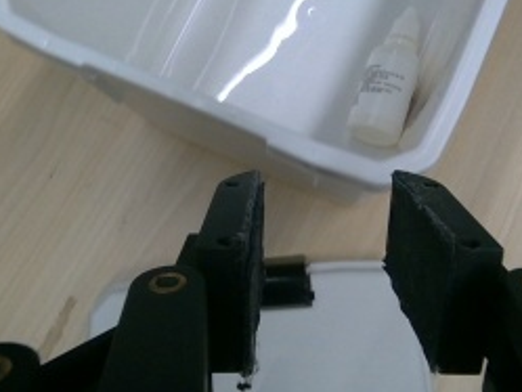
(1) Could you work out the distance between the surface at (86, 149) and the lid at pixel (347, 345)?
Solution: They're about 199 mm apart.
(2) I need to know which is nearer the camera, the surface at (86, 149) or the white bin at pixel (462, 84).
Solution: The white bin at pixel (462, 84) sits closer.
(3) closer one? the surface at (116, 246) / the lid at pixel (347, 345)
Solution: The lid at pixel (347, 345), I think.
(4) Give an estimate of the distance between the white bin at pixel (462, 84) and the surface at (116, 246).
Solution: ~218 mm
(5) Is the surface at (59, 11) or is the surface at (265, 15) the farther one from the camera?
Solution: Probably the surface at (265, 15).
(6) Now find how far the surface at (59, 11) is from the surface at (277, 292).
Solution: Around 170 mm, point to point.
(7) depth from camera for the surface at (277, 292)
Solution: Maybe 238 mm.
(8) Tell me how far it is between the surface at (120, 235) and the surface at (478, 187).
Solution: Straight line: 217 mm.
